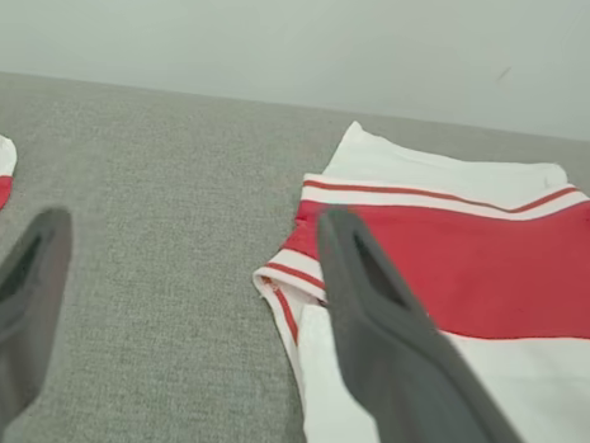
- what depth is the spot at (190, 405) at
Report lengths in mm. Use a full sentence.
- Measured from the camera, the spot at (190, 405) is 224 millimeters away.
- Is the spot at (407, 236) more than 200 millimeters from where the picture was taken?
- yes
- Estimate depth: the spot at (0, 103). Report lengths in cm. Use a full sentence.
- The z-distance from the camera to the spot at (0, 103) is 38.7 centimeters.
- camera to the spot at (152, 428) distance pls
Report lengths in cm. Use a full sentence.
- The range from the camera to the spot at (152, 428) is 21.5 centimeters.
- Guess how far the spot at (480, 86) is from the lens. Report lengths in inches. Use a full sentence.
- The depth of the spot at (480, 86) is 25.7 inches.
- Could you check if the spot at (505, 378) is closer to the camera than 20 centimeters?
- no
